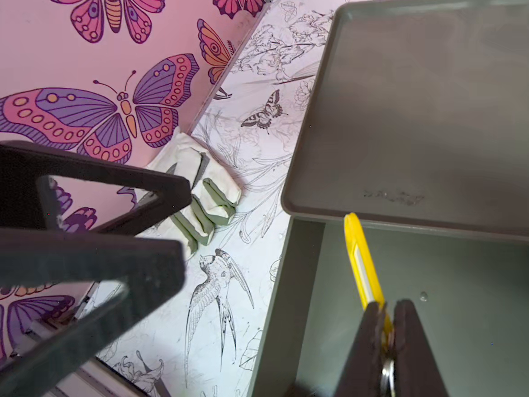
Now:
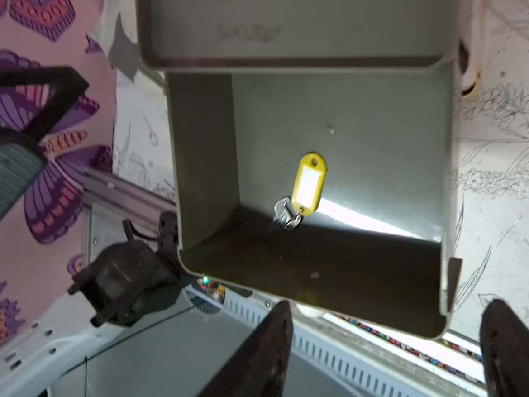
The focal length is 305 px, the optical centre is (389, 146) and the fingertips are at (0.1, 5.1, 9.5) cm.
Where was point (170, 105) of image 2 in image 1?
[284, 250]
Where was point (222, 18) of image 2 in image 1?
[368, 181]
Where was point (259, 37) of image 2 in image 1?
[402, 200]
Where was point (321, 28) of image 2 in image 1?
[462, 200]
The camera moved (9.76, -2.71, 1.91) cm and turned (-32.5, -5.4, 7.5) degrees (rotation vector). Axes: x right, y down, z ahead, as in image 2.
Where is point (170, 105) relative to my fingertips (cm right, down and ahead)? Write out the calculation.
Match in image 1: (284, 250)
Lens distortion: small
Without the rotation = (284, 250) rotated by (32.5, 5.4, -7.5) degrees = (321, 82)
Parallax in x = 321 - 170 = 151 px
Pixels from centre = 321 - 389 = -68 px
Depth = (focal length * move right - pixels from centre * move ahead) / parallax = (305 * 9.76 - (-68) * 1.91) / 151 = (2976.8 - (-129.88)) / 151 = 3106.68 / 151 = 20.6 cm
Right of the camera ~ -14.8 cm
Down from the camera ~ -2.6 cm
From the fingertips = (right, down, depth) - fingertips = (-14.8, -2.6, 20.6) - (0.1, 5.1, 9.5) = (-14.9, -7.7, 11.1) cm
Between the fingers? no
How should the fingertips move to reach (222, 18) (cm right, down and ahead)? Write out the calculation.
Match in image 1: (368, 181)
Lens distortion: small
Without the rotation = (368, 181) rotated by (32.5, 5.4, -7.5) degrees = (390, -1)
Parallax in x = 390 - 222 = 168 px
Pixels from centre = 390 - 389 = 1 px
Depth = (focal length * move right - pixels from centre * move ahead) / parallax = (305 * 9.76 - 1 * 1.91) / 168 = (2976.8 - 1.91) / 168 = 2974.89 / 168 = 17.7 cm
Right of the camera ~ -9.7 cm
Down from the camera ~ -6.9 cm
From the fingertips = (right, down, depth) - fingertips = (-9.7, -6.9, 17.7) - (0.1, 5.1, 9.5) = (-9.8, -12.0, 8.2) cm
Between the fingers? no
